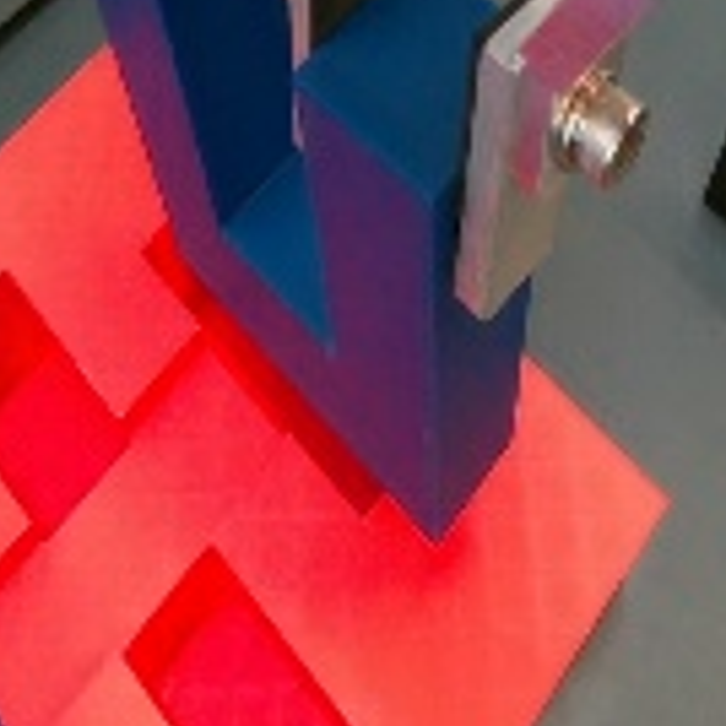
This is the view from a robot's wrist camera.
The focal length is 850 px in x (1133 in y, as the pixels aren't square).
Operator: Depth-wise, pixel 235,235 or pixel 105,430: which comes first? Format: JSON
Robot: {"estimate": "pixel 235,235"}
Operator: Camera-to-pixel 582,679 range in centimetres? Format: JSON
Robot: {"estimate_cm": 28.3}
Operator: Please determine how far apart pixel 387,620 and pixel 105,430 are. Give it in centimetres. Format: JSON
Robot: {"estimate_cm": 12.5}
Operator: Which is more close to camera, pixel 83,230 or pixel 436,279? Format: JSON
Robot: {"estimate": "pixel 436,279"}
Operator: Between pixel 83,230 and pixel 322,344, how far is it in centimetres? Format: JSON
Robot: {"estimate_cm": 12.5}
